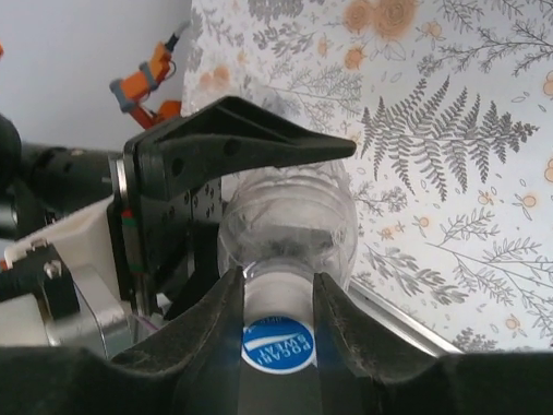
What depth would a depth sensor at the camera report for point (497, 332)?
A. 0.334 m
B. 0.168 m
A.
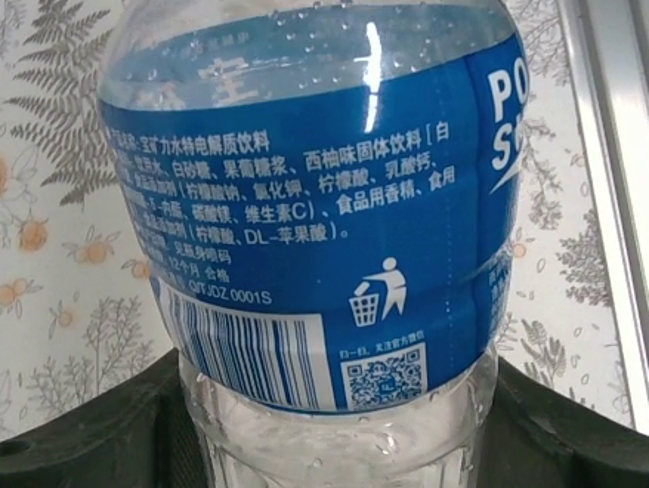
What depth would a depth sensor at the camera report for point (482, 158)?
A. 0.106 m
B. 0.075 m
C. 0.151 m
B.
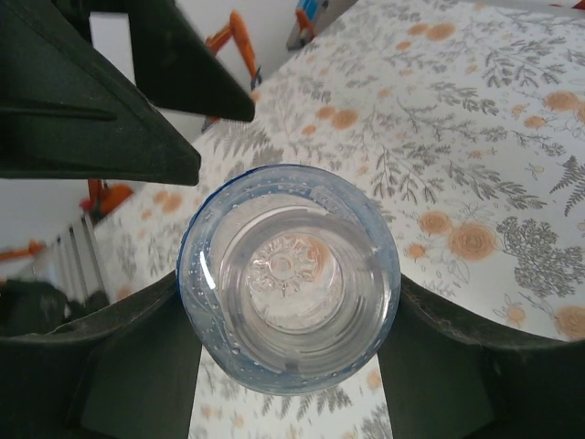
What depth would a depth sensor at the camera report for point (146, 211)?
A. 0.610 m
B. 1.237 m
A.
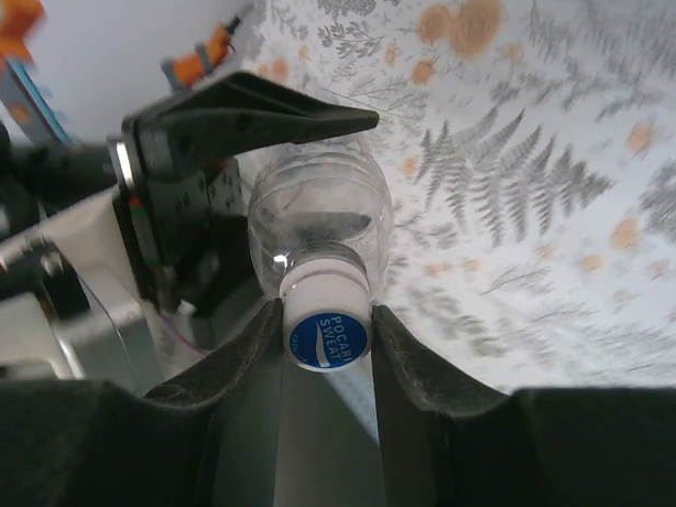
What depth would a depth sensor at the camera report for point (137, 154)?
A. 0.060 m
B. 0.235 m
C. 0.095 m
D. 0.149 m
D.
